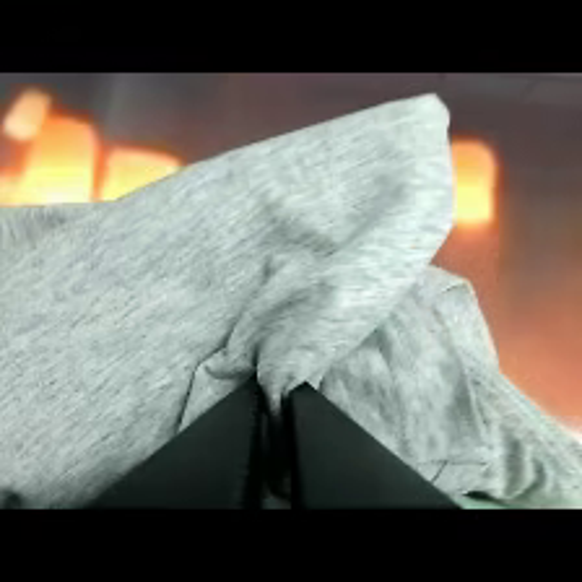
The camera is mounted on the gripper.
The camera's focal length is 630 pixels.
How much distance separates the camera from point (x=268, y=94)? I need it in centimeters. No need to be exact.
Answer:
27 centimeters or so.
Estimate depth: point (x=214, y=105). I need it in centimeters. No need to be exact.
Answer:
I'd estimate 26 centimeters.
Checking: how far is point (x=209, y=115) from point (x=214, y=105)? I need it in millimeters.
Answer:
6 millimeters
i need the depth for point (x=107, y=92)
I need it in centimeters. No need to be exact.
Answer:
It's about 27 centimeters away.
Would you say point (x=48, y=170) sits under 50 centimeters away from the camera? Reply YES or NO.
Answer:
YES
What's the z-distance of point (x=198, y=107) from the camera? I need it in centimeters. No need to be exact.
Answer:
The depth is 26 centimeters.
